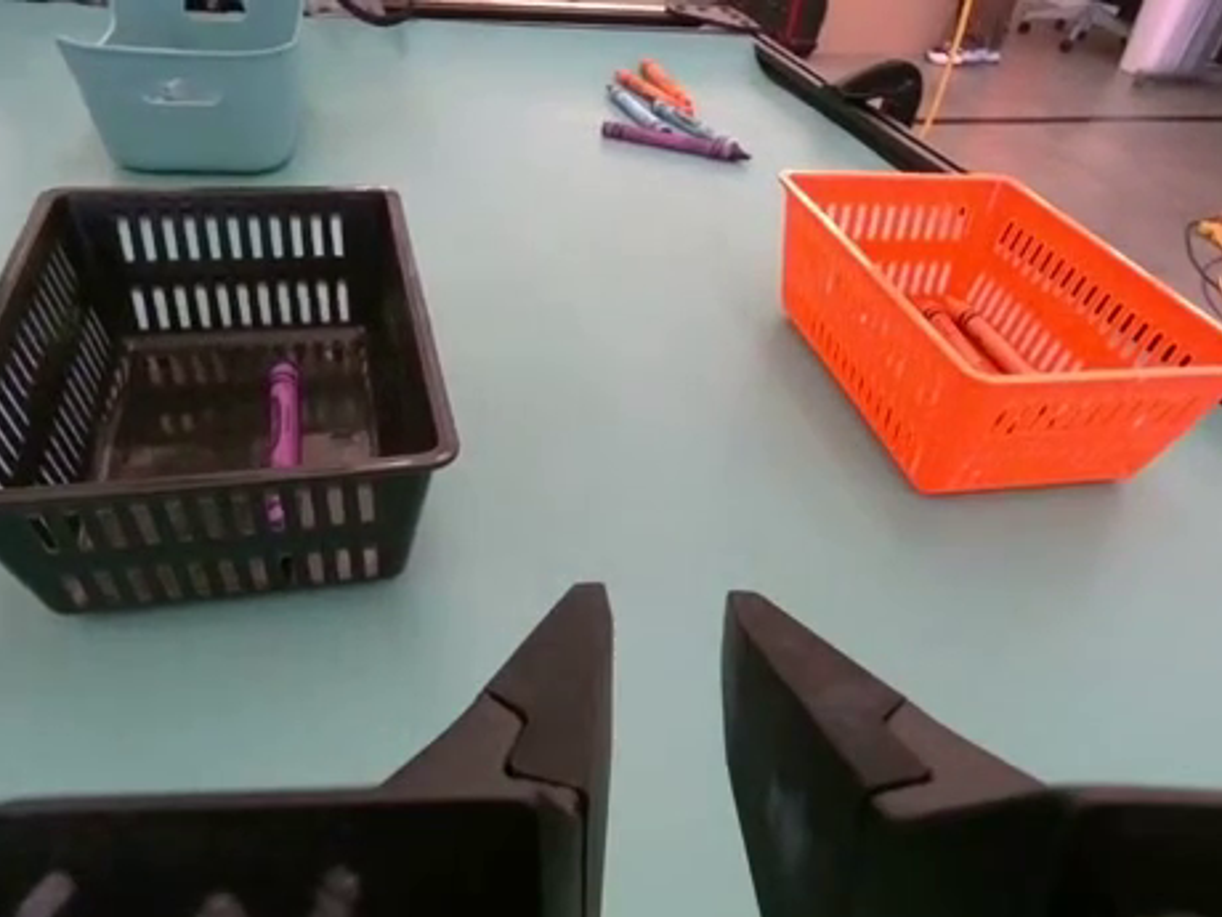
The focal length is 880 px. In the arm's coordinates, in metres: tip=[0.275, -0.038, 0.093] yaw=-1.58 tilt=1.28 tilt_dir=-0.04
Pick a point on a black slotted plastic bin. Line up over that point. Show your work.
Black slotted plastic bin: pixel (168, 400)
Going straight down, the gripper lands: below the picture
Offset right in the picture ≈ -0.144 m
Offset up in the picture ≈ 0.168 m
Picture right, in the arm's axes = (cos(yaw), sin(yaw)) = (cos(-1.58), sin(-1.58)) = (-0.009, -1.000)
Picture up, in the arm's axes = (-sin(yaw), cos(yaw)) = (1.000, -0.009)
Move = offset right × picture right + offset up × picture up = -0.144 × (-0.009, -1.000) + 0.168 × (1.000, -0.009) = (0.169, 0.142) m
New position = tip + move = (0.275, -0.038) + (0.169, 0.142) = (0.444, 0.104) m
Length of the move = √(0.169² + 0.142²) = 0.221 m
Lined up to begin with (within 0.02 m)? 0.221 ≥ 0.02, so no
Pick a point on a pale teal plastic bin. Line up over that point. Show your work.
Pale teal plastic bin: pixel (181, 81)
Going straight down, the gripper lands: below the picture
Offset right in the picture ≈ -0.193 m
Offset up in the picture ≈ 0.341 m
Picture right, in the arm's axes = (cos(yaw), sin(yaw)) = (cos(-1.58), sin(-1.58)) = (-0.009, -1.000)
Picture up, in the arm's axes = (-sin(yaw), cos(yaw)) = (1.000, -0.009)
Move = offset right × picture right + offset up × picture up = -0.193 × (-0.009, -1.000) + 0.341 × (1.000, -0.009) = (0.343, 0.190) m
New position = tip + move = (0.275, -0.038) + (0.343, 0.190) = (0.618, 0.152) m
Length of the move = √(0.343² + 0.190²) = 0.392 m
Lined up to begin with (within 0.02 m)? 0.392 ≥ 0.02, so no
